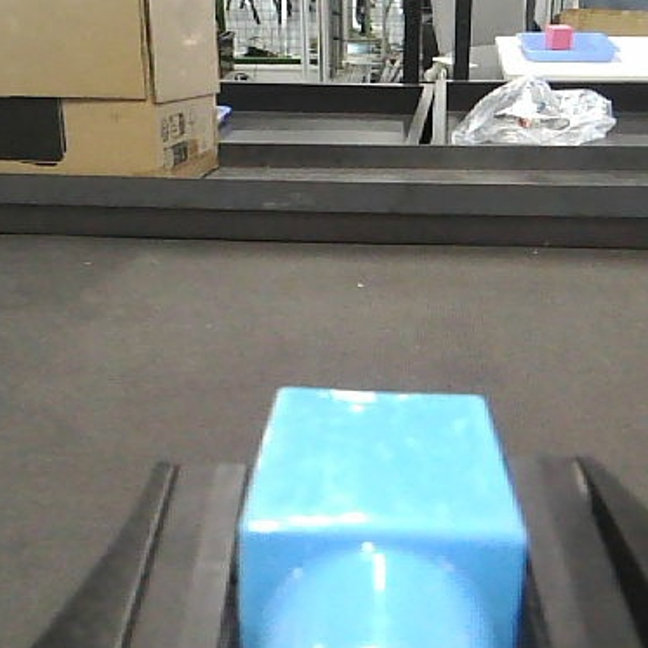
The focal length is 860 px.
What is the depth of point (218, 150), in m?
1.200
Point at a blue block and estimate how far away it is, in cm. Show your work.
Pixel: (381, 562)
Endpoints: (238, 562), (523, 562)
Span in the image = 523 - 238 = 285 px
Physical span: about 2.9 cm
Depth = focal length * physical span / span in the image = 860 * 2.9 / 285 = 8.8 cm
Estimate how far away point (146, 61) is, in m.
0.944
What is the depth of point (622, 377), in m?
0.720
